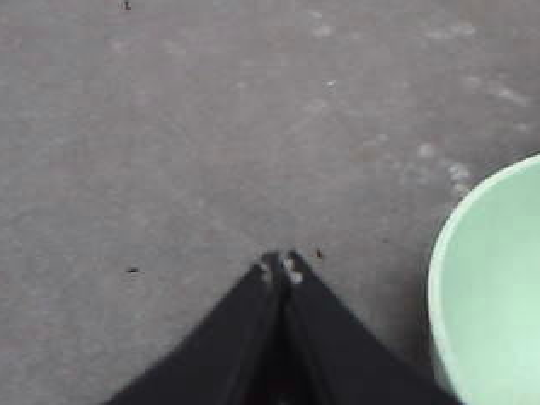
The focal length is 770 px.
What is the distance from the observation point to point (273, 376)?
0.12m

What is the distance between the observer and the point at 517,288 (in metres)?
0.24

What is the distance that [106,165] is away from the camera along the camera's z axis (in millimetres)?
368

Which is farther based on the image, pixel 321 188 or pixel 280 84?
pixel 280 84

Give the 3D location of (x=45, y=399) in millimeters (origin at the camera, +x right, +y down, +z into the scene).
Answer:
(-75, 65, 267)

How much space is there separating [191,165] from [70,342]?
0.11 meters

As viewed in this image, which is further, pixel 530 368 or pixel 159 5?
pixel 159 5

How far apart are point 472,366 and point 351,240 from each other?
0.10 m

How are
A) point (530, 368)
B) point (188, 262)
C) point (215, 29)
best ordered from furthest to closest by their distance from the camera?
point (215, 29) → point (188, 262) → point (530, 368)

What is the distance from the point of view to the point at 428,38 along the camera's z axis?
0.47 m

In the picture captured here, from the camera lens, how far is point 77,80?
0.43 metres

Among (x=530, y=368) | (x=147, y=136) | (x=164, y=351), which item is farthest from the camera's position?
(x=147, y=136)

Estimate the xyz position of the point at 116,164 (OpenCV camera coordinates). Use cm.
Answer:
(-7.3, -1.8, 36.9)

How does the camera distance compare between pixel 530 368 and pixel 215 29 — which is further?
pixel 215 29

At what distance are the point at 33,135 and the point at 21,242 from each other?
0.08 metres

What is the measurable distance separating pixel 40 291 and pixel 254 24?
0.25 m

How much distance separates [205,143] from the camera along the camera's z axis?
0.38m

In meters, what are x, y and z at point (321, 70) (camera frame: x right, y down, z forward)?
(0.029, -0.076, 0.438)

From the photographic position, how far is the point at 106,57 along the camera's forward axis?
1.488 ft

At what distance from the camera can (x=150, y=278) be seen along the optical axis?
1.018 ft

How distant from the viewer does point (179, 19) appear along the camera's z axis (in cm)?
49.2

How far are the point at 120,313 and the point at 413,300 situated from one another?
0.362 ft

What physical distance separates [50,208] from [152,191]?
0.04m
